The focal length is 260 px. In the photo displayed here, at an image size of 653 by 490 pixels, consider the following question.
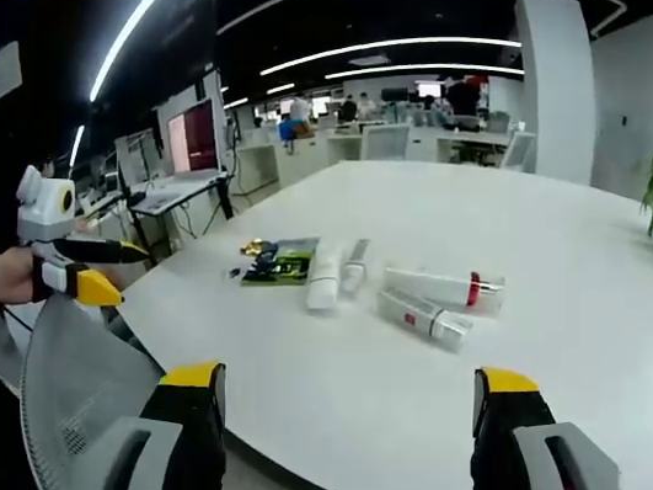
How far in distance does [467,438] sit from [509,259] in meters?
0.330

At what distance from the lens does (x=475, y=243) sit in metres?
0.438

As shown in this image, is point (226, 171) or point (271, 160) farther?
point (271, 160)

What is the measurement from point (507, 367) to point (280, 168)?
10.642ft

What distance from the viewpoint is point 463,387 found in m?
0.206

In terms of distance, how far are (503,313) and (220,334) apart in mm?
389

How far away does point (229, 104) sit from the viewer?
15.367 ft

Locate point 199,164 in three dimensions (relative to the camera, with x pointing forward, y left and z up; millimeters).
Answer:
(749, 417, 264)

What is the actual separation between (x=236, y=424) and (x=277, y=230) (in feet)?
1.510

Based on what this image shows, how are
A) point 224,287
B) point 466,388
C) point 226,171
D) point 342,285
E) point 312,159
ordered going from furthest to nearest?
point 312,159 > point 226,171 > point 224,287 > point 342,285 > point 466,388

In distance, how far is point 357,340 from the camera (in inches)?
11.53

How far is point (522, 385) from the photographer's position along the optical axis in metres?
0.068

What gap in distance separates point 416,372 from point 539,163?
2.910 metres

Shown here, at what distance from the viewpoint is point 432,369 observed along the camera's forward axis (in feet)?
0.771

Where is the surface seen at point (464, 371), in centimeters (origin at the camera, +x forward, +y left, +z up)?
(22.3, -14.5, -13.4)

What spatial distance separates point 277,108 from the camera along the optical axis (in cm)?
505.1

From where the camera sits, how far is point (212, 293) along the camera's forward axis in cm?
42.0

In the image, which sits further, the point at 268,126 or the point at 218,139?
the point at 268,126

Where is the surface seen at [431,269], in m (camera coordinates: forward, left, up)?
(0.392, -0.168, -0.038)

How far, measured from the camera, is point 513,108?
3916 millimetres

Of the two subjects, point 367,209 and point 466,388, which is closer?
point 466,388

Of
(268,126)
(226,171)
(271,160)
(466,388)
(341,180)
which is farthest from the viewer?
(271,160)

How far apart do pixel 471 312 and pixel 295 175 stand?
9.770ft
